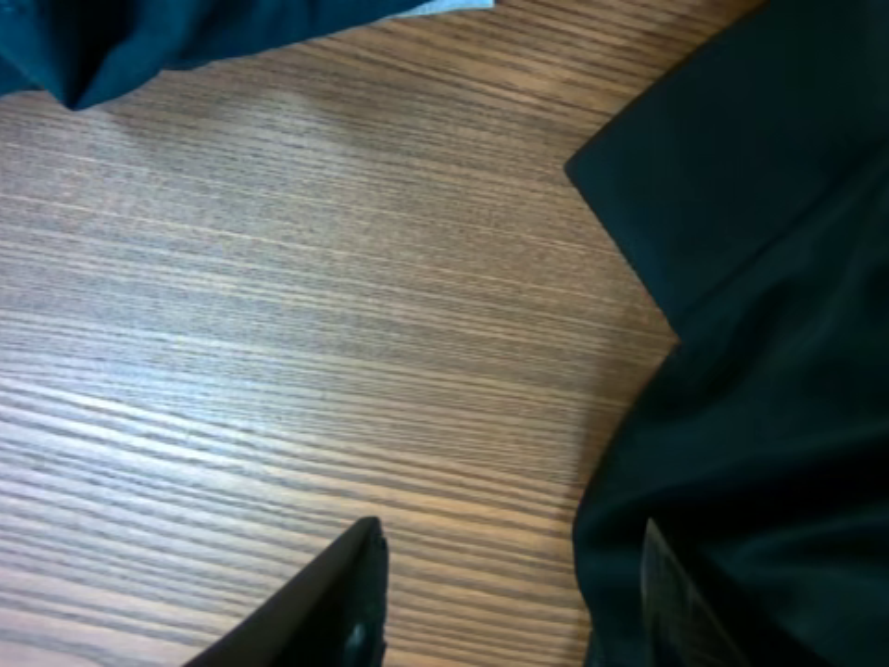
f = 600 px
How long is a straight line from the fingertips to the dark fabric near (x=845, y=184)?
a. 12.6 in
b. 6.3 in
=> b.
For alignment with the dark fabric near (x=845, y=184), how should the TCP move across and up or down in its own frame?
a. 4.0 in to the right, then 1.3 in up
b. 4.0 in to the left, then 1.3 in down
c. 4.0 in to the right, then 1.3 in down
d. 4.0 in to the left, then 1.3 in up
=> a.
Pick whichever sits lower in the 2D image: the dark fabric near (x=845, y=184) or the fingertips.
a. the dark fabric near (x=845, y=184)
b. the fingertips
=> b.
